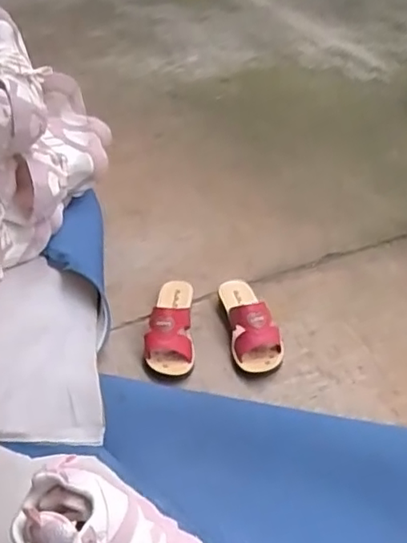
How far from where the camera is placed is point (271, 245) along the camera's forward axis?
133.8cm

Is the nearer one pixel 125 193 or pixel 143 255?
pixel 143 255

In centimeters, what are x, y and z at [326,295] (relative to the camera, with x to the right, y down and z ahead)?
(23.4, 4.9, 121.0)

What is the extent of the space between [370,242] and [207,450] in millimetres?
652

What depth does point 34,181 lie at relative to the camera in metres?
1.150

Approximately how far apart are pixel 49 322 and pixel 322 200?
71.0 cm

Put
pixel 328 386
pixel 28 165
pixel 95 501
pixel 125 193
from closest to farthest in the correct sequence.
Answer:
pixel 95 501 < pixel 328 386 < pixel 28 165 < pixel 125 193

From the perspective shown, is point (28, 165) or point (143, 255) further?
point (143, 255)

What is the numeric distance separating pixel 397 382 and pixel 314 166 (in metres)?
0.686

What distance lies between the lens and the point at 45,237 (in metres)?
1.210

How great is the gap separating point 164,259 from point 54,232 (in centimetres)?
23.3

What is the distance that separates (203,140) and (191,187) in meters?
0.217

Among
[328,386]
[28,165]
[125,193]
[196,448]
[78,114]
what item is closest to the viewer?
[196,448]

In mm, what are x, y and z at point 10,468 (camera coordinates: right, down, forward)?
(-299, 303, 901)

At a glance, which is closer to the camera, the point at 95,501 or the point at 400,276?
the point at 95,501

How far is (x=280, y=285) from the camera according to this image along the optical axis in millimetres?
1233

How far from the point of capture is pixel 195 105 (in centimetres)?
180.4

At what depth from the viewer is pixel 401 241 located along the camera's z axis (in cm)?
135.5

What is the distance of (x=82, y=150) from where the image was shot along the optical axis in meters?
1.243

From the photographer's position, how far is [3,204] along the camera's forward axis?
1.201 metres

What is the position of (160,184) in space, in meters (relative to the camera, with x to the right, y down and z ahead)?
(-0.105, -0.207, 1.499)

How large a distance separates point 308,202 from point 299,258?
20.7cm

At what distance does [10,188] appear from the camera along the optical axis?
1213mm
